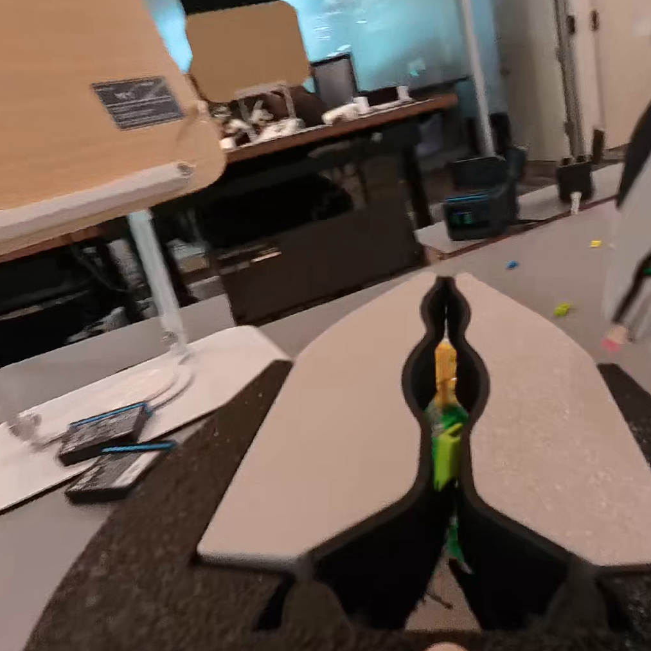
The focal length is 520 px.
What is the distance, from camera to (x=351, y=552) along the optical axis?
2.63 inches

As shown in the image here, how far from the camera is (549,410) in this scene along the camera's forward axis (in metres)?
0.079

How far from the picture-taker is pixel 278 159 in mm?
1776

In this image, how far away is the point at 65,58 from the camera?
448 mm

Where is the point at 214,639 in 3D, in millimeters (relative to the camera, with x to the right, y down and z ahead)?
(-11, 34, 60)

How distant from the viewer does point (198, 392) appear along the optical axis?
0.450 metres

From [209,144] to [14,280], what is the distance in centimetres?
144.1

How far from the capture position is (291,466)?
7.8cm

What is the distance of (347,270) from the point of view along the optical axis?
0.674 meters

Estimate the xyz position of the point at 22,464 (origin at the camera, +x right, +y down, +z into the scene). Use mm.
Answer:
(-205, 99, 429)

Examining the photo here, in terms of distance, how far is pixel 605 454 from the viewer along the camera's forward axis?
70 millimetres

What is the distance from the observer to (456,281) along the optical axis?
0.117 metres

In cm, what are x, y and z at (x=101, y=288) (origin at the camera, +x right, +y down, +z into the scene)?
(-73.0, -13.0, 201.4)
